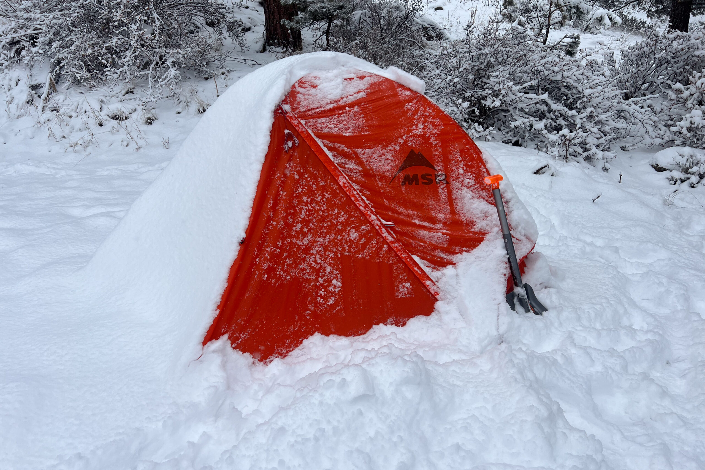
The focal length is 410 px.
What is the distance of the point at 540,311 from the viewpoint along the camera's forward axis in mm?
2277

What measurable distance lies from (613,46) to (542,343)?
904 cm

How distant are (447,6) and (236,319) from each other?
1238 cm

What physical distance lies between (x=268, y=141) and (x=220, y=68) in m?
5.56

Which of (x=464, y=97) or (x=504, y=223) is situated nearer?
(x=504, y=223)

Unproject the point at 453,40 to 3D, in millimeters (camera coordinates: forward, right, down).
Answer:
(6824, 1673, -3214)

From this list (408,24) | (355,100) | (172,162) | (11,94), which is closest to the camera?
(355,100)

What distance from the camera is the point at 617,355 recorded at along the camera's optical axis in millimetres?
2002

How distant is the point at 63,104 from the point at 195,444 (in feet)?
20.5

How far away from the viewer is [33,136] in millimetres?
5645

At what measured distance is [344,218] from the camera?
215cm

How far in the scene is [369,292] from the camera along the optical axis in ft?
7.23

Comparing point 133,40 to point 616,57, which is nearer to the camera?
point 133,40

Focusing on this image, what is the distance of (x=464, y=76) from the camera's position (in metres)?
4.93

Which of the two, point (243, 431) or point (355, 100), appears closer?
point (243, 431)

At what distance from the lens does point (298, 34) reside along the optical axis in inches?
282

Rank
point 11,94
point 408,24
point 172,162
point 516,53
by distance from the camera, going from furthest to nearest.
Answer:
1. point 408,24
2. point 11,94
3. point 516,53
4. point 172,162

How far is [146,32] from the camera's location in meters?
6.05

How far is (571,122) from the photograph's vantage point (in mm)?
4805

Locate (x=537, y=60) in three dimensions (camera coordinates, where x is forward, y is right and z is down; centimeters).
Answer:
(484, 217, -203)

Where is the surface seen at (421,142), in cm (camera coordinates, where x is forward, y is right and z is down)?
(229, 38, -51)

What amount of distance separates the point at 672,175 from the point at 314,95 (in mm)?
4005

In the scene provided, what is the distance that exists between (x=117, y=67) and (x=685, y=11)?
26.9ft
